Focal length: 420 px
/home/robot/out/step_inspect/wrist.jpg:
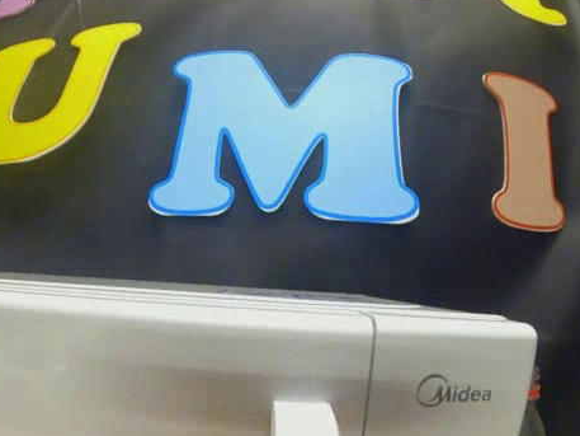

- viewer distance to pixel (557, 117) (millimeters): 573
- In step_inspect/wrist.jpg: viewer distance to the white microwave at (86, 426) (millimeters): 122
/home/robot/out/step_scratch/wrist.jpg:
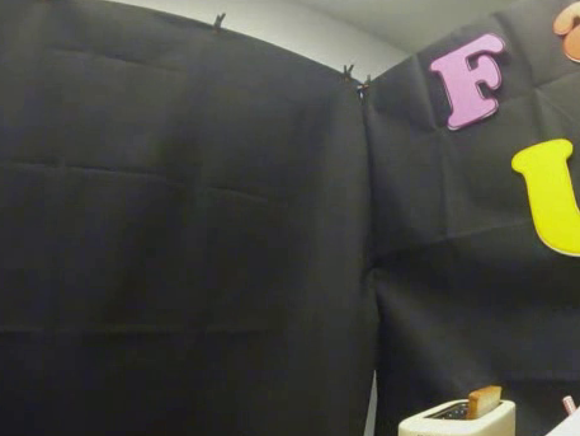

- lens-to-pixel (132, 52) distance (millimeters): 945
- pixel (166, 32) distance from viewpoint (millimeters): 1034
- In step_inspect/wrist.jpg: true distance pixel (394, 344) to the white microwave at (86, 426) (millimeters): 120
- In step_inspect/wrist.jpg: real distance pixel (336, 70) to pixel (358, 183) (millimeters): 201
